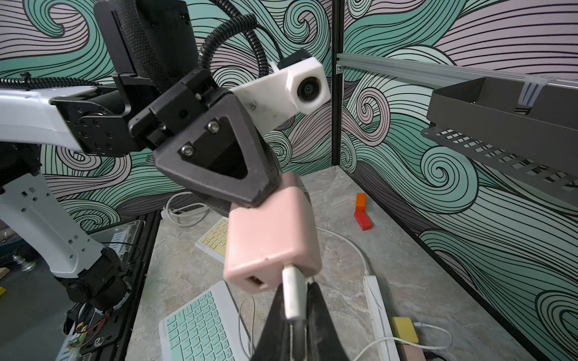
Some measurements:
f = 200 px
1. Please tell me the depth of the yellow charger at (405, 330) as seen from the camera.
14.8 inches
2. How far must the end effector move forward until its tips are level with the pink charger block at (272, 240)?
0.3 inches
3. To aim at the white USB plug at (293, 294), where should the TCP go, across and up or down?
left 0.0 inches; up 0.6 inches
